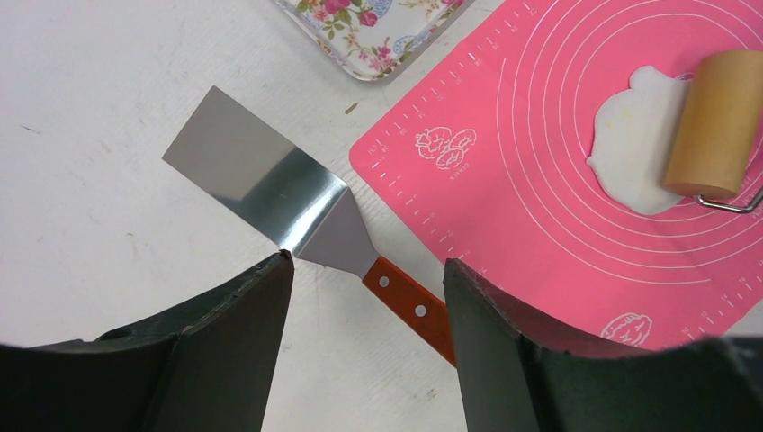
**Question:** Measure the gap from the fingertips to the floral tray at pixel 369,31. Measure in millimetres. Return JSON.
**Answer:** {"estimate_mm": 217}

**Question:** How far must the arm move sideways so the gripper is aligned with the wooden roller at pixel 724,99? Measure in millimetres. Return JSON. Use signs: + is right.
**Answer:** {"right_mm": 232}

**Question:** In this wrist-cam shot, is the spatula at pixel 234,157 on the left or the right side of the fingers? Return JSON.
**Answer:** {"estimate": "left"}

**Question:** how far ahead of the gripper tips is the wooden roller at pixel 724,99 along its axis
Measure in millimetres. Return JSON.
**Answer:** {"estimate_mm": 144}

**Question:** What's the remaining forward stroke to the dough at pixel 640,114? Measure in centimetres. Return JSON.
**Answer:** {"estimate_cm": 16.7}

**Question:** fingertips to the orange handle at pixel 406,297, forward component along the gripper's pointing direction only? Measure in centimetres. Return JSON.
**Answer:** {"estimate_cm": 3.5}

